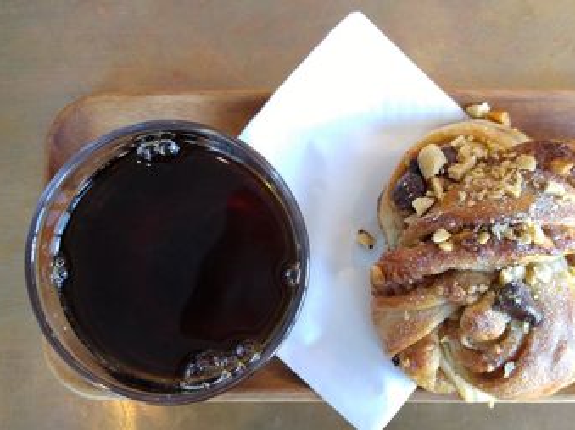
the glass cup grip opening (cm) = 9
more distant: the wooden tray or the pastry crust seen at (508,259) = wooden tray
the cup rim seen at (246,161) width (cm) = 9
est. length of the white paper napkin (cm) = 14
